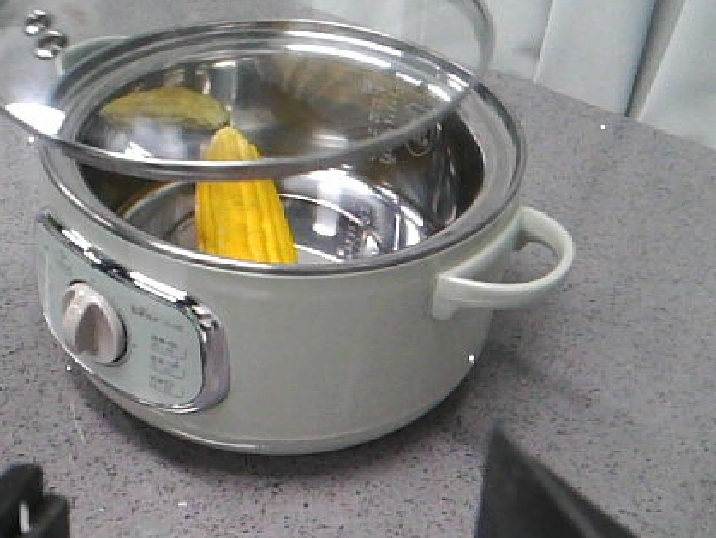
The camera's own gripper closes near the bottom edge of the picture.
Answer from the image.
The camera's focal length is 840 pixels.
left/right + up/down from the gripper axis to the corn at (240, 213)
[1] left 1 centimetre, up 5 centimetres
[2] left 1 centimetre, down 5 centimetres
2
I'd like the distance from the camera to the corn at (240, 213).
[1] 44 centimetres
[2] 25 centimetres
1
